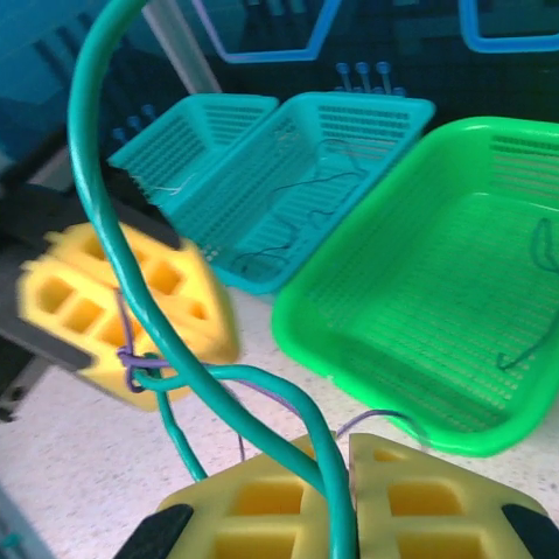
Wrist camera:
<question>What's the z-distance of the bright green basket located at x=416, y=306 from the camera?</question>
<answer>513 millimetres.</answer>
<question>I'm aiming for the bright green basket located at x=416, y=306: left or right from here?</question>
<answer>Right.</answer>
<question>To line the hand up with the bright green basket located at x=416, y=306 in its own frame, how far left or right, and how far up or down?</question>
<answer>83 millimetres to the right, then 176 millimetres down.</answer>
